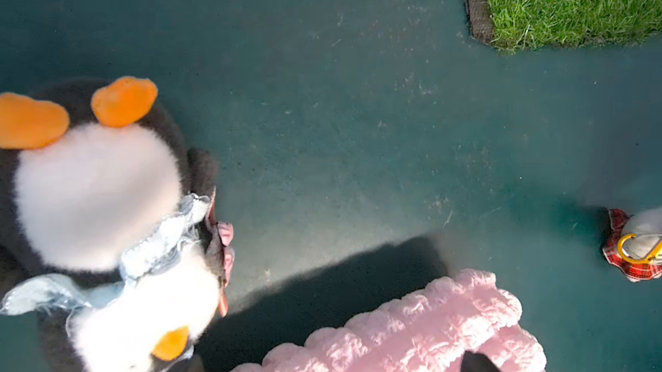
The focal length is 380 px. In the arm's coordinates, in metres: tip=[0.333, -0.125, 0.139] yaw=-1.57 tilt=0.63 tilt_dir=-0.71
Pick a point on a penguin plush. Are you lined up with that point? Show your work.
Penguin plush: pixel (87, 225)
Going straight down, the gripper lands at: (237, 237)
Offset right in the image: about -0.059 m
Offset up in the image: about 0.025 m
Image right, in the arm's axes = (cos(yaw), sin(yaw)) = (cos(-1.57), sin(-1.57)) = (0.001, -1.000)
Image up, in the arm's axes = (-sin(yaw), cos(yaw)) = (1.000, 0.001)
Move = offset right * image right + offset up * image up = -0.059 * (0.001, -1.000) + 0.025 * (1.000, 0.001) = (0.025, 0.059) m
Goal = tip + move = (0.333, -0.125) + (0.025, 0.059) = (0.358, -0.066) m
Distance to move = sqrt(0.025^2 + 0.059^2) = 0.064 m
Lined up (within 0.02 m)? 0.064 >= 0.02, so no
